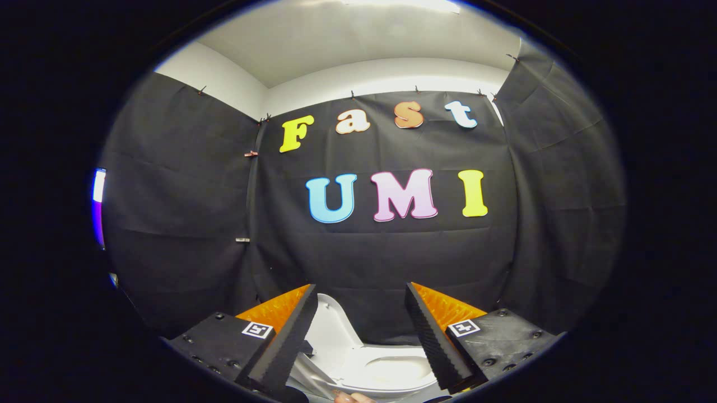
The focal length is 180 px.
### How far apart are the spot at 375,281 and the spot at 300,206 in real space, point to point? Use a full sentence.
The distance from the spot at 375,281 to the spot at 300,206 is 68.1 centimeters.

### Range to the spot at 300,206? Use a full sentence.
The spot at 300,206 sits 111.1 centimeters from the camera.

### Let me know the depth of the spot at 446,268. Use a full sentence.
The depth of the spot at 446,268 is 83.6 centimeters.

